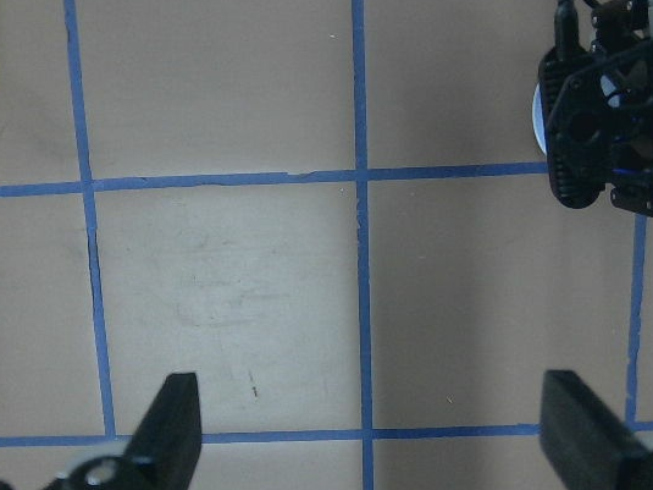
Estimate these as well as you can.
The z-distance from the camera to point [260, 408] is 53.7 centimeters.
From the lens, point [474, 11] is about 47.8 centimeters away.
The z-distance from the camera to point [321, 406] is 53.5 centimeters.
Point [193, 147] is at a depth of 50.2 centimeters.
Point [126, 363] appears at a camera distance of 53.4 centimeters.
As the crow flies, point [287, 60] to point [260, 408] is 31.6 centimeters.
The range from the camera to point [37, 55] is 49.3 centimeters.
Point [287, 60] sits 48.9 centimeters from the camera.
